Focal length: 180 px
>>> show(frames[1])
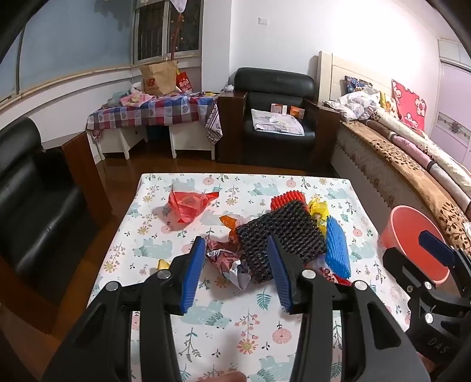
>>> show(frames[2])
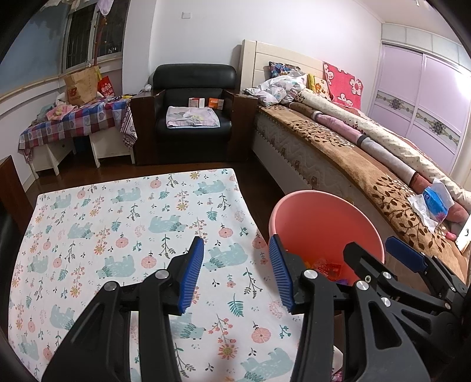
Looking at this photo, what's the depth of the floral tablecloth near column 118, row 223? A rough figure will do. 10in
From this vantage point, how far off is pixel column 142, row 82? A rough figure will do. 52in
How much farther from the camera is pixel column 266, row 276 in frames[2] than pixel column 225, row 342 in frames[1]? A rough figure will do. 3in
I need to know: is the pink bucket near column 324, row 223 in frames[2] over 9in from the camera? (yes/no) yes
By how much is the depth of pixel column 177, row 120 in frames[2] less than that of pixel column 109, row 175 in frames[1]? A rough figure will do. 7in
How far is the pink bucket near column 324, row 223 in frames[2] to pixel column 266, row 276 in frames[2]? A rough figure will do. 8in
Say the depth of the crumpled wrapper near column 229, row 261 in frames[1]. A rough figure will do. 8in
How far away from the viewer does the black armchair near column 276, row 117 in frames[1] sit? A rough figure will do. 51in
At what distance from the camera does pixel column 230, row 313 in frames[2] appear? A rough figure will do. 7in
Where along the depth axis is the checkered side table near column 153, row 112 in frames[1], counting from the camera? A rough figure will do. 47in
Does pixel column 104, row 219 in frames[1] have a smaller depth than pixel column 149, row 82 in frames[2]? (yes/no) yes
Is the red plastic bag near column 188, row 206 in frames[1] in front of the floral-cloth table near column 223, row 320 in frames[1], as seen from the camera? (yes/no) no
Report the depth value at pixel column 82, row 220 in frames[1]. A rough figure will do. 26in
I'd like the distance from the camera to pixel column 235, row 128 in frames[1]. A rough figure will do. 48in
